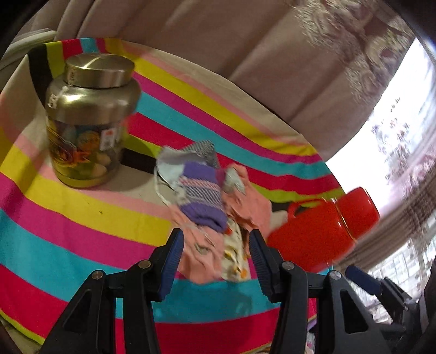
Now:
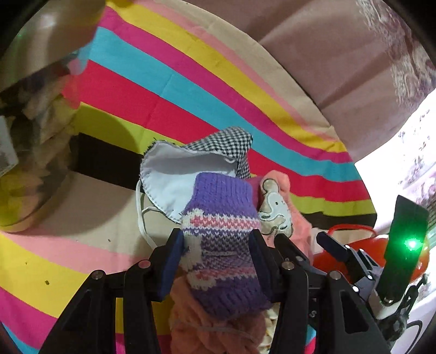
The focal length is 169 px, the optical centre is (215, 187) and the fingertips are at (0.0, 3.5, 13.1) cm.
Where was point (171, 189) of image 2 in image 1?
[173, 172]
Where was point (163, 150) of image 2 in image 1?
[167, 151]
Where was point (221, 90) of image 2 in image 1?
[204, 118]
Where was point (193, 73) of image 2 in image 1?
[184, 108]
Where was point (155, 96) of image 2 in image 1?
[161, 125]
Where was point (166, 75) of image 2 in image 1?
[166, 111]
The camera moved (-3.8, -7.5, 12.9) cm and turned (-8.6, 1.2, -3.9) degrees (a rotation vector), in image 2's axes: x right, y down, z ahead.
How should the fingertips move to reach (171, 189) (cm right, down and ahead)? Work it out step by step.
Match in image 1: (173, 172)
Lens distortion: small
With the camera's turn undone = (173, 172) rotated by (8.6, -1.2, 3.9) degrees = (170, 143)
Disparity in y = 143 - 189 = -46 px
Pixels from centre = 143 - 187 = -44 px
Depth = (focal length * move down - pixels from centre * move ahead) / disparity = (169 * (-7.5) - (-44) * 12.9) / (-46) = (-1267.5 - (-567.6)) / (-46) = -699.9 / (-46) = 15.2 cm
Right of the camera = (x - centre x) * depth / focal length = (171 - 215) * 15.2 / 169 = -4.0 cm
Down from the camera = (y - centre y) * depth / focal length = (189 - 187) * 15.2 / 169 = 0.2 cm
From the fingertips = (right, down, depth) - fingertips = (-4.0, 0.2, 15.2) - (0.0, 3.5, 13.1) = (-4.0, -3.3, 2.1) cm
Would the fingertips close on that exact spot? no
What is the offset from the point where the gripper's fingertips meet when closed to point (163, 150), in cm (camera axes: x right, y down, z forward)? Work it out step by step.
Match in image 1: (167, 151)
Lens distortion: too large to triangulate
Estimated depth ≈ 12.0 cm
Right of the camera ≈ -3.9 cm
Down from the camera ≈ -2.7 cm
From the fingertips = (right, down, depth) - fingertips = (-3.9, -2.7, 12.0) - (0.0, 3.5, 13.1) = (-3.9, -6.2, -1.1) cm
Would the fingertips close on that exact spot? no
